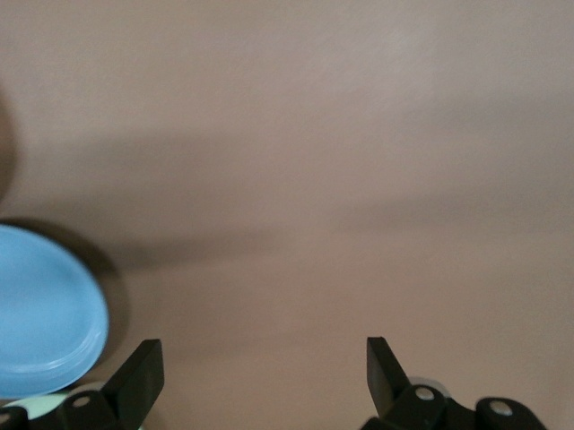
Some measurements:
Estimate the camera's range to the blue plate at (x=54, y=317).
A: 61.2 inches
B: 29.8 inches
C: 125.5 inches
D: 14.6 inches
D
